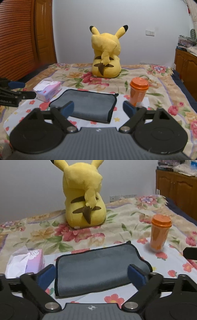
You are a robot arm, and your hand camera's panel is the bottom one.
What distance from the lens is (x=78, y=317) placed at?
53mm

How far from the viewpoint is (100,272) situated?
0.42 m

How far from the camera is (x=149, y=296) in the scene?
2.77 inches

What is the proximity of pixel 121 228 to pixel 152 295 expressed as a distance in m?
0.67

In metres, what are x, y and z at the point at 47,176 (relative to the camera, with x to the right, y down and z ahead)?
(-0.620, -0.779, 1.444)

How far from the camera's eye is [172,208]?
0.94 meters

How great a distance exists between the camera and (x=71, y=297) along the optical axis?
14.08 inches

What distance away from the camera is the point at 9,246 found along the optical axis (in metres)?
0.61

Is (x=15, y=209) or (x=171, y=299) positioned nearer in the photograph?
(x=171, y=299)

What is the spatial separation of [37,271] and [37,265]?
0.092ft

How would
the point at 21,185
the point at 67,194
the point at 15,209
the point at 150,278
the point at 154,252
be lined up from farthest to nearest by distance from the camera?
the point at 15,209 > the point at 21,185 > the point at 67,194 > the point at 154,252 > the point at 150,278

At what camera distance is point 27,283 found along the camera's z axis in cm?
7.9

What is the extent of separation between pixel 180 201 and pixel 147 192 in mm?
589

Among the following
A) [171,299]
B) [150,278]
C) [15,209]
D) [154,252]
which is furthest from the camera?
[15,209]

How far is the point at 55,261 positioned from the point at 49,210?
1353mm

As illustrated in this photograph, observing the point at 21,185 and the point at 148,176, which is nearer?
the point at 21,185

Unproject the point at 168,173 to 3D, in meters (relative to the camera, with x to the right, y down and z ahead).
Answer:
(0.970, -0.888, 1.484)

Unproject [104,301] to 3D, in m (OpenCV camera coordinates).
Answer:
(0.017, 0.170, 0.347)

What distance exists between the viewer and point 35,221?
0.88 meters

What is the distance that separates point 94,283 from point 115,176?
165.0cm

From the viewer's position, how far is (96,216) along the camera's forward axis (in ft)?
2.37

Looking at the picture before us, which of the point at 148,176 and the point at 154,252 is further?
the point at 148,176

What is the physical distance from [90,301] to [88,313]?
321 mm
